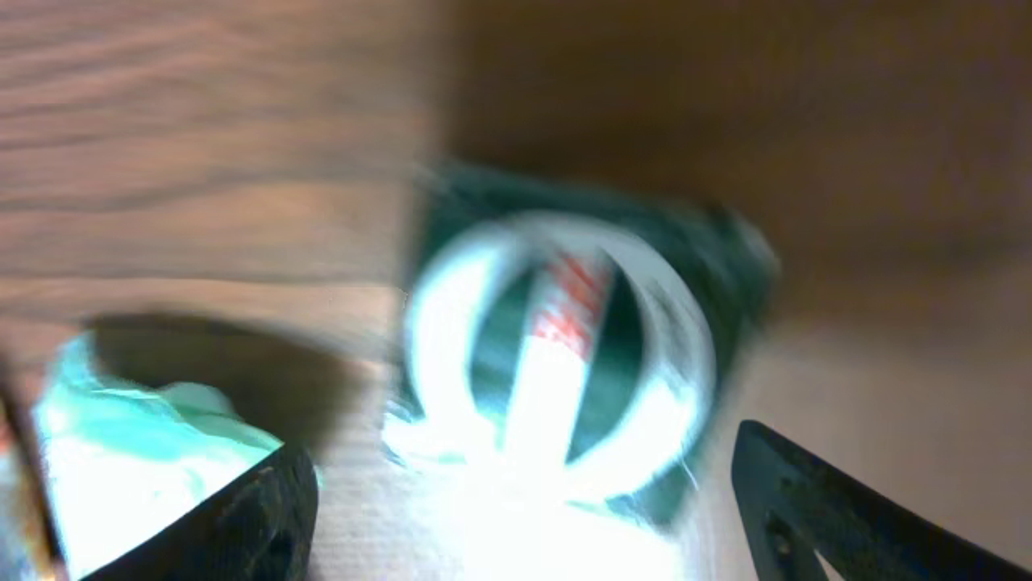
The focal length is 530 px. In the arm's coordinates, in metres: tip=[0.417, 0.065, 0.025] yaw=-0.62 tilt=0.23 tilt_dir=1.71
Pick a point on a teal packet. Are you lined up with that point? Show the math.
Teal packet: at (586, 304)
Where the gripper would land: (514, 464)
Gap right in the picture: about 0.012 m
Gap up in the picture: about 0.032 m
Picture right, in the arm's axes = (cos(yaw), sin(yaw)) = (cos(-0.62), sin(-0.62)) = (0.814, -0.581)
Picture up, in the arm's axes = (-sin(yaw), cos(yaw)) = (0.581, 0.814)
Move = gap right * picture right + gap up * picture up = 0.012 * (0.814, -0.581) + 0.032 * (0.581, 0.814) = (0.028, 0.019) m
Target = tip + move = (0.417, 0.065) + (0.028, 0.019) = (0.445, 0.084) m
Length of the move = sqrt(0.028^2 + 0.019^2) = 0.034 m
Lined up (within 0.02 m)? 0.034 >= 0.02, so no
